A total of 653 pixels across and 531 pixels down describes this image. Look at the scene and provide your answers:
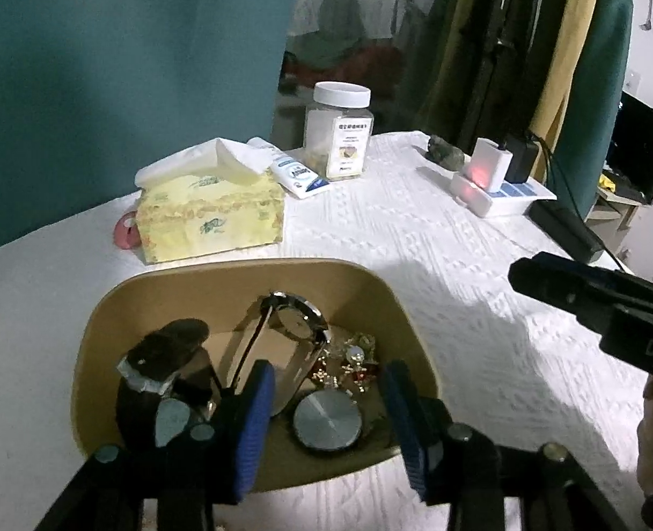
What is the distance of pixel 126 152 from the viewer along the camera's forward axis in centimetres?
28.8

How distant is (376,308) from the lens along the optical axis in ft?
0.622

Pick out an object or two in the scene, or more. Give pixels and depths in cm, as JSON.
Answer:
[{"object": "white tube", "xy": [294, 176], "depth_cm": 36.0}, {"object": "tan bowl", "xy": [386, 305], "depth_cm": 18.2}, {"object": "dark-strap watch", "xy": [165, 353], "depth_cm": 11.6}, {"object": "white lid", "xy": [342, 95], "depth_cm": 32.5}, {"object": "yellow tissue box", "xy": [211, 219], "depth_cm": 24.1}, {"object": "silver-faced watch", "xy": [296, 321], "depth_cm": 18.6}]

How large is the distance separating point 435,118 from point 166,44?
3.469ft

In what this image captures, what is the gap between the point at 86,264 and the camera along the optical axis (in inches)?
9.43

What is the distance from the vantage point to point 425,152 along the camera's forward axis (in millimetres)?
514

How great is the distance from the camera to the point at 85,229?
0.276 meters

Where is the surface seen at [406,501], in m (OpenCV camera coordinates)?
(0.043, 0.124, 0.138)

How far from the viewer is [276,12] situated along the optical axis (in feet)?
0.846

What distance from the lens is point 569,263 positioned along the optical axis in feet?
0.541

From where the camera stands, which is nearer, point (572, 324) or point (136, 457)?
point (136, 457)

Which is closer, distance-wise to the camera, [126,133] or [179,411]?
[179,411]

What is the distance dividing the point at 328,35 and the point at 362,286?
4.072 feet

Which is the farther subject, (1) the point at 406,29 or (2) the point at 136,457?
(1) the point at 406,29

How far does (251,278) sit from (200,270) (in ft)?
0.097

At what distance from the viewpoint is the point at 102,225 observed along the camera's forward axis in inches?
11.17

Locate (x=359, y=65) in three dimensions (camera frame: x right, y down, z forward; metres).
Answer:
(0.130, -0.799, 1.135)

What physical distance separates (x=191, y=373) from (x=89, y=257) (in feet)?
0.615
